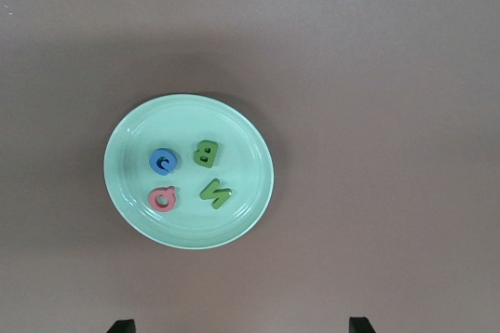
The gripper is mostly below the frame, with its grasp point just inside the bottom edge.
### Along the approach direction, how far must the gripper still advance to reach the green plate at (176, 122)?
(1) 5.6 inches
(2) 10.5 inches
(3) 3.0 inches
2

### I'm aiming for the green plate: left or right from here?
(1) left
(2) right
1

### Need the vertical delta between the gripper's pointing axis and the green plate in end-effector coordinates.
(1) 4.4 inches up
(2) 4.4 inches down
1

